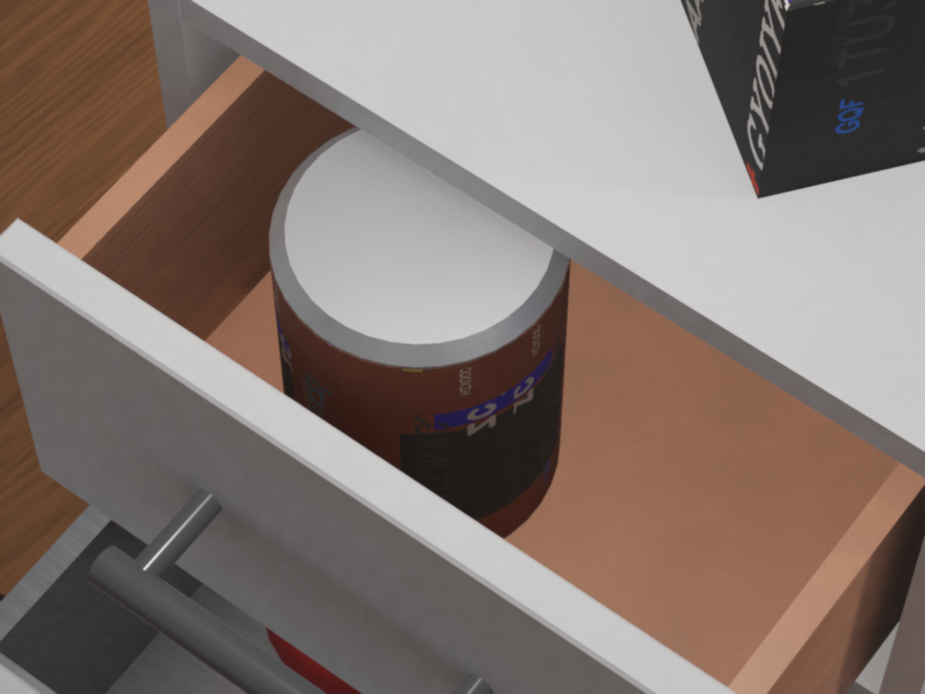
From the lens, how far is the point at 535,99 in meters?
0.715

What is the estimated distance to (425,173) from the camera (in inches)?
28.34

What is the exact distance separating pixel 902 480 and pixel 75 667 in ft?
0.948

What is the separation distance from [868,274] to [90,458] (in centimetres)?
21.5

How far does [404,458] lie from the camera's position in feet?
2.410

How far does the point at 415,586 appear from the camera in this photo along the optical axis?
27.12 inches

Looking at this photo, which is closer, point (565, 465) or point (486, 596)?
point (486, 596)

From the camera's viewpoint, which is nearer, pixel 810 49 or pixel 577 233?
pixel 810 49

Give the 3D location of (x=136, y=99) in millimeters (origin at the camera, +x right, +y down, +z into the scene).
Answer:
(-151, -114, 1351)

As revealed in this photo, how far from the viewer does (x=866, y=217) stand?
697 mm

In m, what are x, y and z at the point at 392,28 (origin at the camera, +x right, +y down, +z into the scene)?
(-0.017, -0.079, 0.726)

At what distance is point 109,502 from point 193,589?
0.140 metres

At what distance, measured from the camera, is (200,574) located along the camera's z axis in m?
0.781

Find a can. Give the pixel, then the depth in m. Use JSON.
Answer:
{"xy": [422, 326], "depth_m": 0.697}

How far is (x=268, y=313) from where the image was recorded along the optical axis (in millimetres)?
828

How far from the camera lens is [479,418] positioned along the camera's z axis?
0.723 m

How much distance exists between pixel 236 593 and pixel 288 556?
5.0cm

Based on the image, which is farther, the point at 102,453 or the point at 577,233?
the point at 102,453
